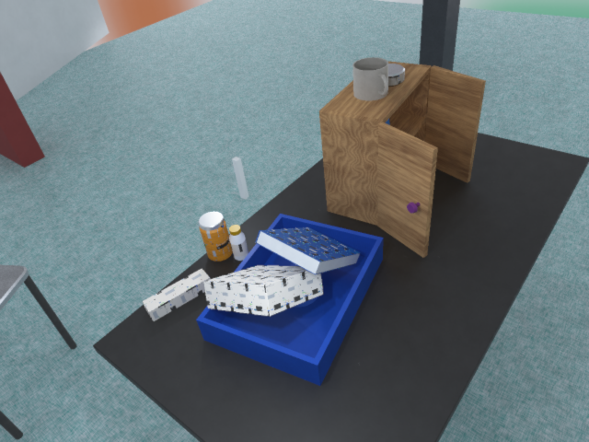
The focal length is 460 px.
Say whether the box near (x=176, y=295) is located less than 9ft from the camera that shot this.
Yes.

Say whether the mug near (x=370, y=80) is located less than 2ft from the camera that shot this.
No.

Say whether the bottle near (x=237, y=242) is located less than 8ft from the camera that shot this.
Yes.

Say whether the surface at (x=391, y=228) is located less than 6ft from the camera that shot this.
Yes.

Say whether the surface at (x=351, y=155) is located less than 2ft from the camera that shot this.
No.

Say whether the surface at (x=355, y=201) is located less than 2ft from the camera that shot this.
No.

